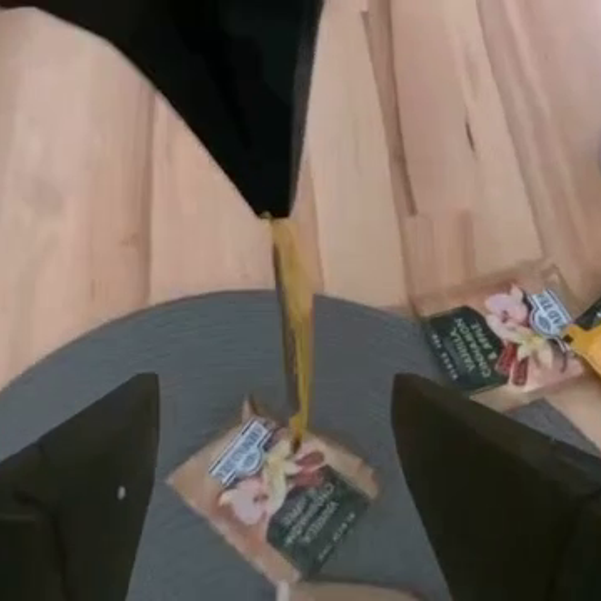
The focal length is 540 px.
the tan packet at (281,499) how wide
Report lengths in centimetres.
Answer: ~6.8 cm.
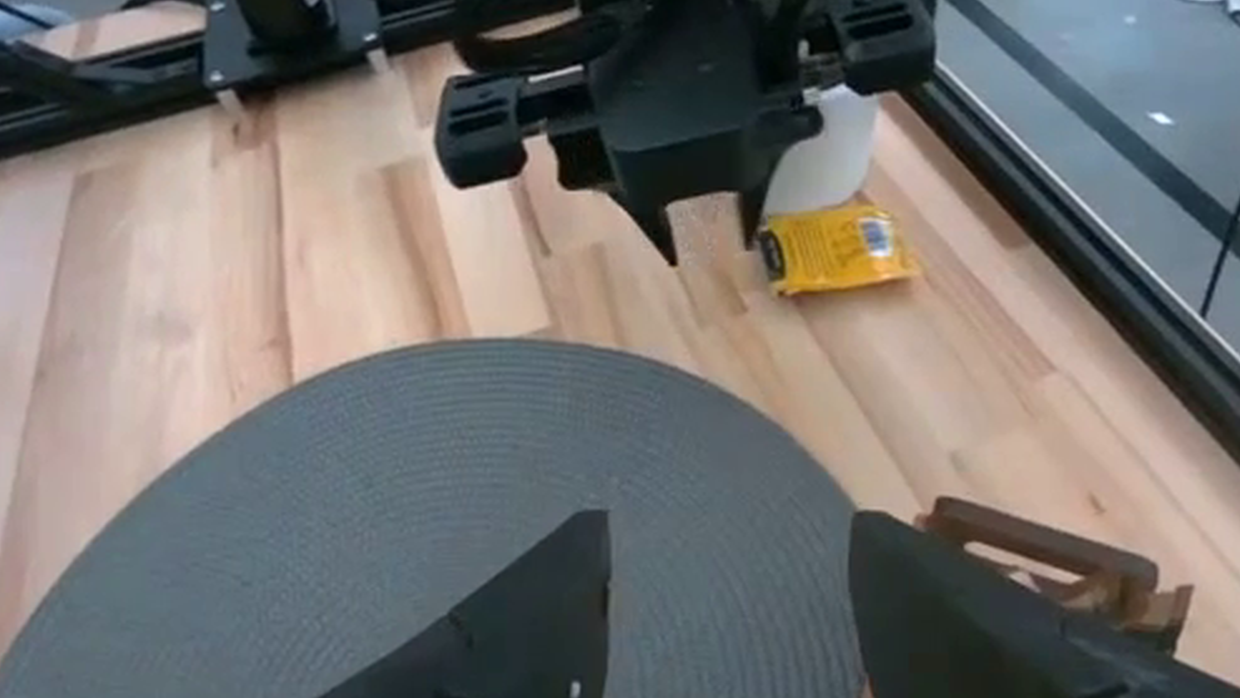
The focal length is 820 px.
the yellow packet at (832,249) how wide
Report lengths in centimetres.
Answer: ~7.3 cm.
